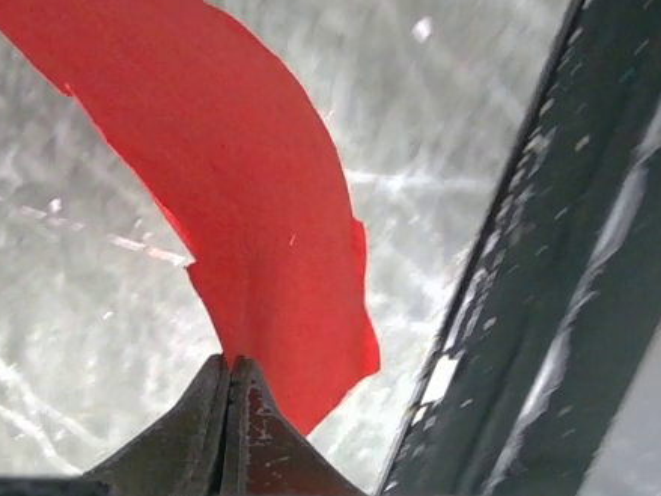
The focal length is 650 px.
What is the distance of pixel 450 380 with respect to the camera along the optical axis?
1.384 feet

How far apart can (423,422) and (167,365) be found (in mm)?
172

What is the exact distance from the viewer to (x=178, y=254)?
404mm

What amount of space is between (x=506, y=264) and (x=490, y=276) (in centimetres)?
1.2

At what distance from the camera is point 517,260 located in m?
0.409

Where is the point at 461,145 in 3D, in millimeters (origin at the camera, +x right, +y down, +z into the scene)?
(76, -59, 397)

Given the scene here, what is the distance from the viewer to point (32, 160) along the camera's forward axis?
392 millimetres

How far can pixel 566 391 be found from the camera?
42.0 cm

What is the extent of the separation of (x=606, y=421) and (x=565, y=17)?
245 mm

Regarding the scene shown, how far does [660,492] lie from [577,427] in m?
0.073

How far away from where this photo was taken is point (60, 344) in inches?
16.25

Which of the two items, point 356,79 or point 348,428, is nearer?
point 356,79

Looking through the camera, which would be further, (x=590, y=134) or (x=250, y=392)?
(x=590, y=134)

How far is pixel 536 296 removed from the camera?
16.22 inches

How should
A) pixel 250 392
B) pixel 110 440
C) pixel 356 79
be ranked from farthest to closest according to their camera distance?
pixel 110 440, pixel 356 79, pixel 250 392

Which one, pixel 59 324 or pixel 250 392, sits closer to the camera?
pixel 250 392

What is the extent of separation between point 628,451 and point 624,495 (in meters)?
0.031

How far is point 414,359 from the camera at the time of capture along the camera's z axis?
42.0 cm

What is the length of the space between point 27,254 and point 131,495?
1.231 feet

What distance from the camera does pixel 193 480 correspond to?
7.7 centimetres

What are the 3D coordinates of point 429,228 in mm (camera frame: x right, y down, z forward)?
(59, -11, 405)

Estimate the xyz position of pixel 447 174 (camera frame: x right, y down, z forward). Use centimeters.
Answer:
(6.9, -4.3, 40.0)

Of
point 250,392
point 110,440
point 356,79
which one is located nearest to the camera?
point 250,392
